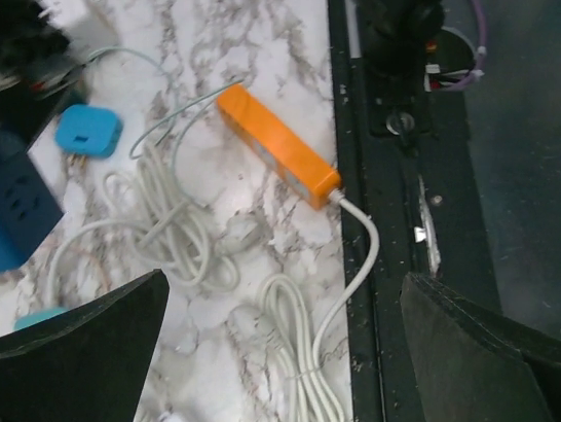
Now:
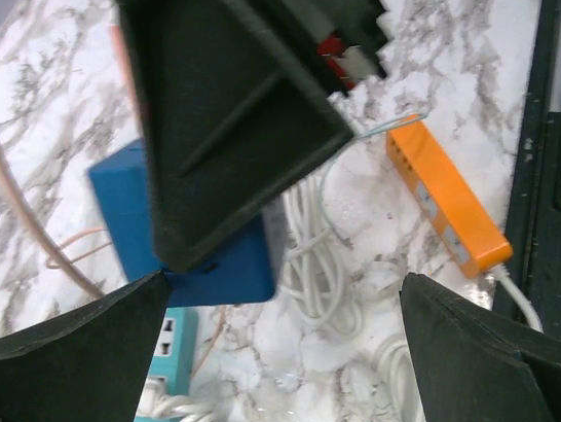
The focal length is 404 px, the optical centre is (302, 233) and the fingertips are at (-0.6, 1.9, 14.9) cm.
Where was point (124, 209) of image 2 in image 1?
out of view
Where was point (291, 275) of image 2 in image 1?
[162, 250]
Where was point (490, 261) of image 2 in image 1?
[325, 189]
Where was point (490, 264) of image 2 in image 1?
[326, 191]
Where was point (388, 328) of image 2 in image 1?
[262, 272]
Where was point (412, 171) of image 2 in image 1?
[245, 132]
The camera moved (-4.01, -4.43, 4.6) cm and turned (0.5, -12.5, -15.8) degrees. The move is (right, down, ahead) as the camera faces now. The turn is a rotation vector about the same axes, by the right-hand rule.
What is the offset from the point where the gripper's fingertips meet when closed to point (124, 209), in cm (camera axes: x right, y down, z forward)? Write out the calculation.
In image 1: out of view, so can't triangulate
Depth by eye ≈ 14.1 cm
Right of the camera = (x − centre x) × depth ÷ focal length = (124 − 302) × 14.1 ÷ 404 = -6.2 cm
Down from the camera = (y − centre y) × depth ÷ focal length = (209 − 233) × 14.1 ÷ 404 = -0.8 cm
Offset = (right, down, depth) − fingertips = (-6.2, -0.8, 14.1) − (-0.6, 1.9, 14.9) = (-5.6, -2.7, -0.8) cm
Is that point where the fingertips would close? no
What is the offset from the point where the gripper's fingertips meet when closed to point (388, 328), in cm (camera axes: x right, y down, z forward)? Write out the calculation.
In image 1: (262, 272)
Lens distortion: small
Corrected for the turn = (262, 272) rotated by (-0.5, 12.5, 15.8) degrees = (340, 275)
Parallax in y = 275 − 328 = -53 px
Pixels from centre = 275 − 233 = 42 px
Depth = (focal length × move down − pixels from centre × move ahead) ÷ parallax = (404 × (-4.43) − 42 × 4.6) ÷ (-53) = (-1789.72 − 193.2) ÷ (-53) = -1982.92 ÷ (-53) = 37.4 cm
Right of the camera = (x − centre x) × depth ÷ focal length = (388 − 302) × 37.4 ÷ 404 = 8.0 cm
Down from the camera = (y − centre y) × depth ÷ focal length = (328 − 233) × 37.4 ÷ 404 = 8.8 cm
Offset = (right, down, depth) − fingertips = (8.0, 8.8, 37.4) − (-0.6, 1.9, 14.9) = (8.6, 6.9, 22.5) cm
Is that point where the fingertips would close? no
